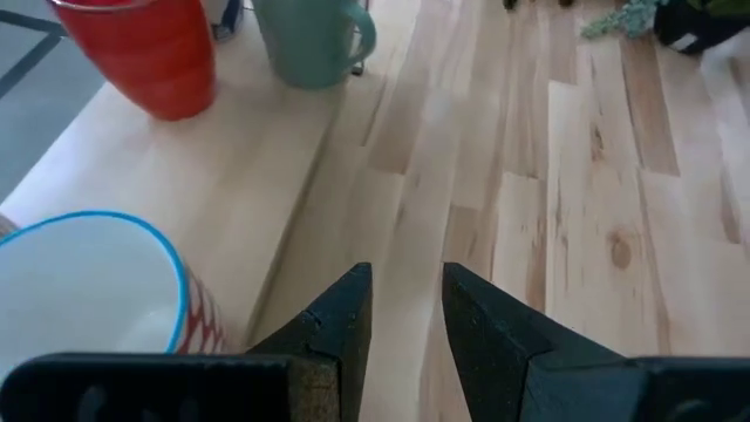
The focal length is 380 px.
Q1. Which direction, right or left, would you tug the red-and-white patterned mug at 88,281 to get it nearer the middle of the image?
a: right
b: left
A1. a

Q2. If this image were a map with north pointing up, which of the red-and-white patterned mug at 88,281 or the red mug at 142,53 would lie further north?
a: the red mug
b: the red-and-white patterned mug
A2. a

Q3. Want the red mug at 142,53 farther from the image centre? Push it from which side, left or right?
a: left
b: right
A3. b

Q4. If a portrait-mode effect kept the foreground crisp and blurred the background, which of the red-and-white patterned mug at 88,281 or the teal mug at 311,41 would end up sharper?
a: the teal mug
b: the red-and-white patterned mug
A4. b

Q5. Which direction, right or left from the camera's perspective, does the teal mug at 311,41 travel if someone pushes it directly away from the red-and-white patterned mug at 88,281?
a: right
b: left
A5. a

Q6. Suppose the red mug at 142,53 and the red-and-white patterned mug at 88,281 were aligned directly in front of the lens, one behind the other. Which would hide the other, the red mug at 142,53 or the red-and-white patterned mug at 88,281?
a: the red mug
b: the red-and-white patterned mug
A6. b

